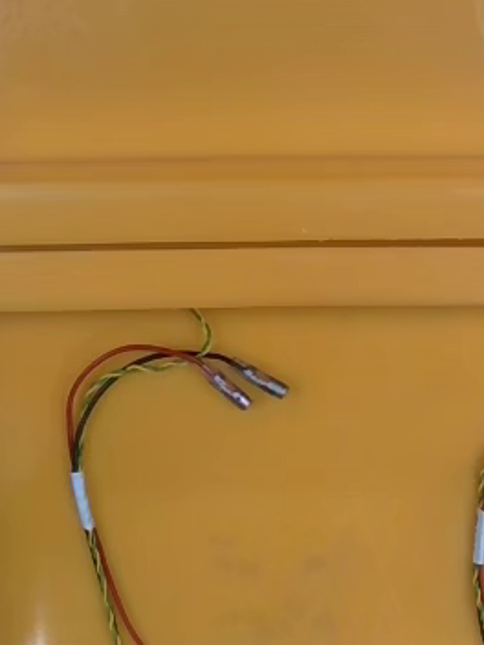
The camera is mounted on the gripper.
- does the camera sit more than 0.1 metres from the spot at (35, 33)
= yes
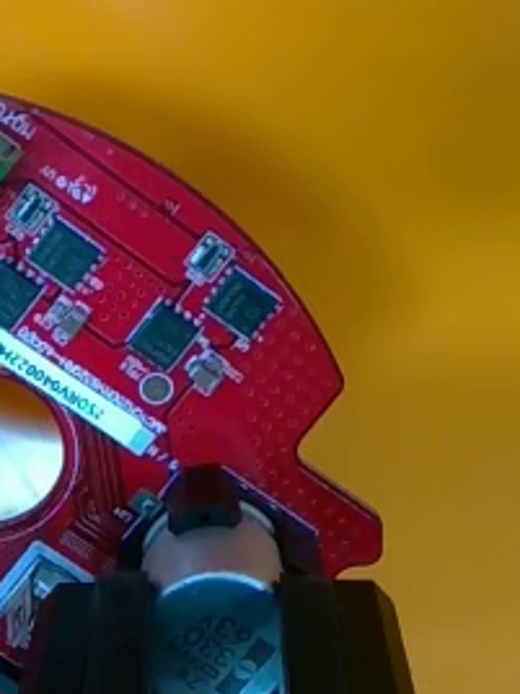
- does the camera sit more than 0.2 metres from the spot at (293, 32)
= no
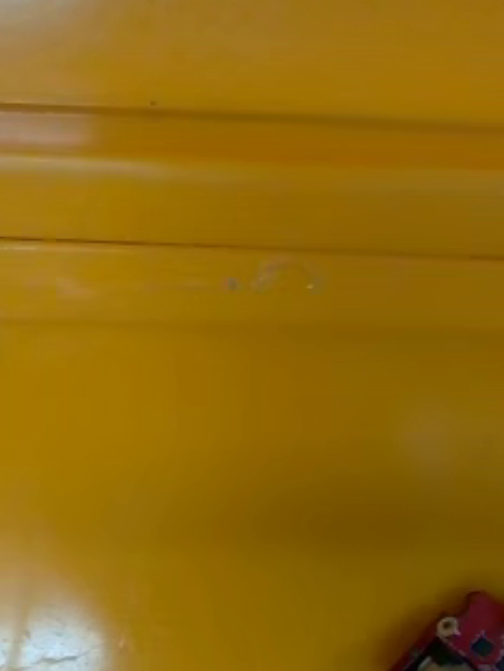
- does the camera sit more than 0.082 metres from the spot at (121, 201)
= yes
